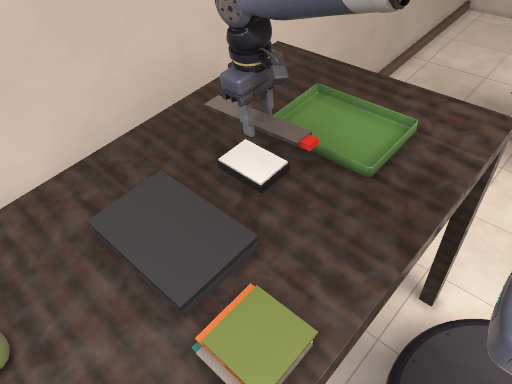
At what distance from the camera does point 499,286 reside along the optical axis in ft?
4.848

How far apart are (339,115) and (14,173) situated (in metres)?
0.861

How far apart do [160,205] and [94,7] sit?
607 mm

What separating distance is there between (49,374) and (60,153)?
2.333 ft

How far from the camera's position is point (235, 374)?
1.816ft

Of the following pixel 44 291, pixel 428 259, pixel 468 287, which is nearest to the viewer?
pixel 44 291

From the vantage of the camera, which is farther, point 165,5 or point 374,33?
point 374,33

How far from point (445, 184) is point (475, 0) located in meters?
2.886

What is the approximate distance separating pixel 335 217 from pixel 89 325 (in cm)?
46.4

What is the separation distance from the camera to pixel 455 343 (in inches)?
43.25

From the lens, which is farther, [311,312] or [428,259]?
[428,259]

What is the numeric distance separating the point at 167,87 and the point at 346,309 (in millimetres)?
971

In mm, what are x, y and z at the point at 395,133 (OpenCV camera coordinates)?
(315, -132, 916)

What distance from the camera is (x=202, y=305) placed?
661 mm

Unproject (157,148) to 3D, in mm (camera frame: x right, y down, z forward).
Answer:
(-233, -103, 960)

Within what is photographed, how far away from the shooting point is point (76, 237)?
788mm

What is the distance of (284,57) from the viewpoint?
1.211 meters

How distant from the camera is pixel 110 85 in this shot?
1172mm

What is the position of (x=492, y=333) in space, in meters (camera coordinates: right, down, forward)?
(0.334, 0.200, 0.572)

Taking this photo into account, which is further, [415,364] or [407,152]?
[415,364]

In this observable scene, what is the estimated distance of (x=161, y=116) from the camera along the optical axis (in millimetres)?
1052

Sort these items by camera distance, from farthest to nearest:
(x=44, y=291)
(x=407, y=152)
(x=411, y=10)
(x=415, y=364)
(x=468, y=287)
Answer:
(x=411, y=10) → (x=468, y=287) → (x=415, y=364) → (x=407, y=152) → (x=44, y=291)

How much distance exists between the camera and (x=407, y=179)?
0.817m
